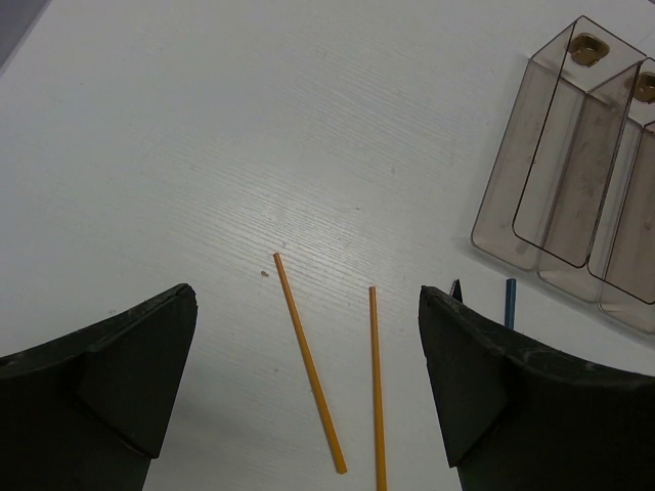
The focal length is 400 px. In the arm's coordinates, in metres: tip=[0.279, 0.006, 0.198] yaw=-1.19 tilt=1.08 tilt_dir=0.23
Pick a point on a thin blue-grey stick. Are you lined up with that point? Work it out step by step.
Thin blue-grey stick: at (510, 286)
Going straight down, the gripper lands at: (254, 309)
Gap right in the image ≈ 0.240 m
Gap up in the image ≈ 0.022 m
Image right, in the arm's axes = (cos(yaw), sin(yaw)) = (cos(-1.19), sin(-1.19)) = (0.372, -0.928)
Image up, in the arm's axes = (-sin(yaw), cos(yaw)) = (0.928, 0.372)
Move = gap right · image right + gap up · image up = 0.240 · (0.372, -0.928) + 0.022 · (0.928, 0.372) = (0.110, -0.215) m
Goal = tip + move = (0.279, 0.006) + (0.110, -0.215) = (0.389, -0.209) m
Distance to move = √(0.110² + (-0.215)²) = 0.242 m
Lined up (within 0.02 m)? 0.242 ≥ 0.02, so no
